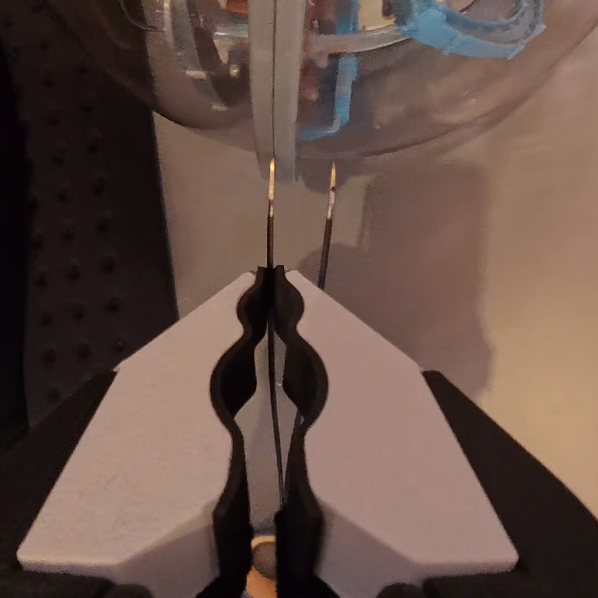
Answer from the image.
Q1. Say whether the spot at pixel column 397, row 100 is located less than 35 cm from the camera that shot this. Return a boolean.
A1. true

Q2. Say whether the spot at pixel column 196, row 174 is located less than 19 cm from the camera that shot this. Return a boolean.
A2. false

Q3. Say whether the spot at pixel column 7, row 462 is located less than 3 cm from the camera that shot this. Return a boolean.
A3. false

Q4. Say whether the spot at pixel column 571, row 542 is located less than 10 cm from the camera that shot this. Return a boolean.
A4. true

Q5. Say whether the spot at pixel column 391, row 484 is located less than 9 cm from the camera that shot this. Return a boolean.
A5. true

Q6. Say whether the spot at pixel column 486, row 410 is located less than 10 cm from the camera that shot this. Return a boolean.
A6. false

